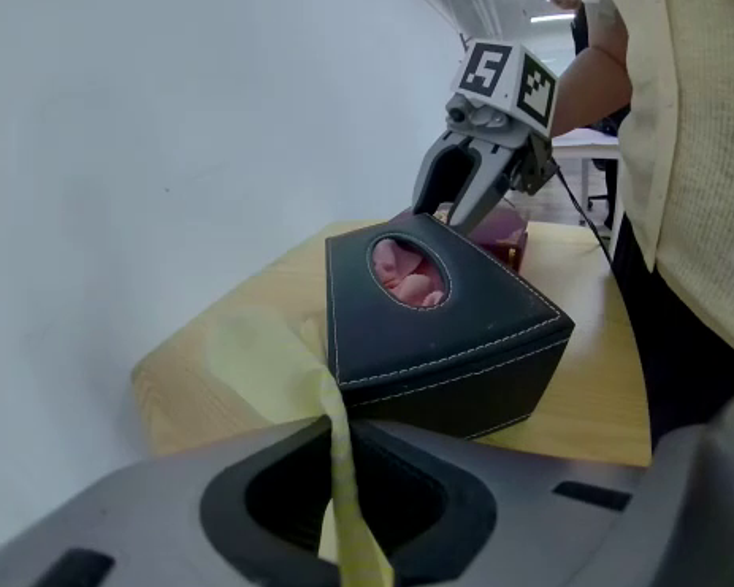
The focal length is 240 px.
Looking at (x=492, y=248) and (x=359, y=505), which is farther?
(x=492, y=248)

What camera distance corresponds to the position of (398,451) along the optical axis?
71mm

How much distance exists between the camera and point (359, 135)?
28.66 inches

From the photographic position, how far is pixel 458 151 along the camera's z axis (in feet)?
0.793

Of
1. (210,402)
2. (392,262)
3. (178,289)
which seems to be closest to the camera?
(392,262)

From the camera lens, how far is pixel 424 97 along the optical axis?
1.157m

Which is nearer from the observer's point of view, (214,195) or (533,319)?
(533,319)

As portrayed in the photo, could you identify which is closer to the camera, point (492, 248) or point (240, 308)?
point (492, 248)

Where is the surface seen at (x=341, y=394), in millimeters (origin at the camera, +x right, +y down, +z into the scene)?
(-12, 49, 111)

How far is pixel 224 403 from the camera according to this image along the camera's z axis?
0.215 m

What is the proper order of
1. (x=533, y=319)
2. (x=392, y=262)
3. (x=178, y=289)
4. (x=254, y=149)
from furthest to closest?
(x=254, y=149), (x=178, y=289), (x=392, y=262), (x=533, y=319)

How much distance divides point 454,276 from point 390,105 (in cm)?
107.1

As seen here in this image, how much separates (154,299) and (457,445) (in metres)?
0.473

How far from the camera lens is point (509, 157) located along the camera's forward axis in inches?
7.56

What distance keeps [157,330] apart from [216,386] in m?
0.219

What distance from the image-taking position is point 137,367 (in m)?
0.292

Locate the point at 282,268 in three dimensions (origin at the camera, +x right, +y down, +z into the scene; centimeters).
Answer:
(-17.4, -5.2, 47.6)

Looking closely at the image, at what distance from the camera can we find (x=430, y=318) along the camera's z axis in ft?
0.433

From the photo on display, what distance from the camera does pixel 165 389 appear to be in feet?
0.795

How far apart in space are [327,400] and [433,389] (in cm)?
5.4

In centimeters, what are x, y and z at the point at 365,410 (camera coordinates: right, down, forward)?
(0.0, 5.9, 11.4)

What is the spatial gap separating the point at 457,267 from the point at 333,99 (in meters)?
0.751

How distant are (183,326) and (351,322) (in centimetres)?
40.7
